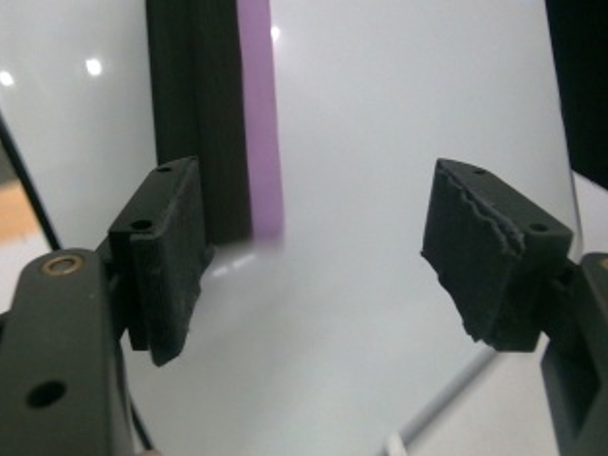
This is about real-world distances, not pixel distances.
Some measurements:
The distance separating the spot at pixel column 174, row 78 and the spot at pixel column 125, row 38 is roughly 0.03 m.
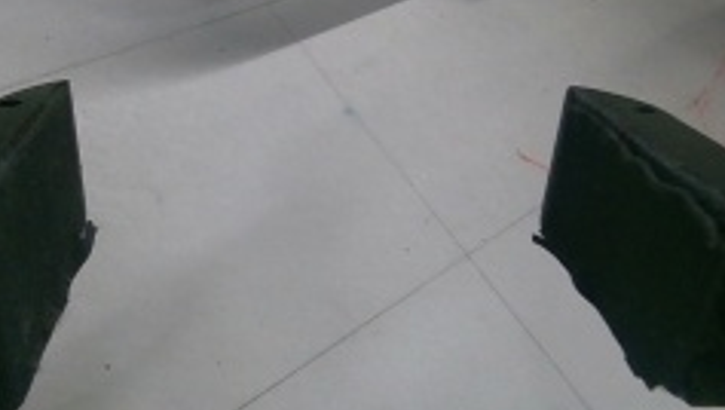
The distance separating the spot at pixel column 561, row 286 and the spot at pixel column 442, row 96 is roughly 0.06 m.
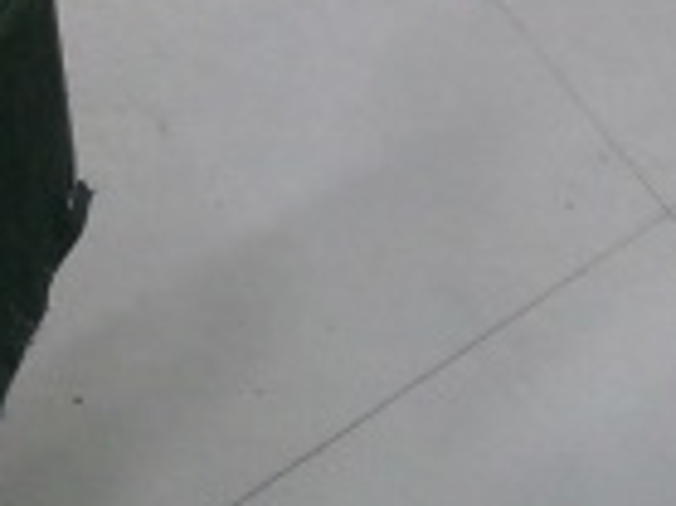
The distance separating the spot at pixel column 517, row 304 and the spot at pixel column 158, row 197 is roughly 0.05 m.
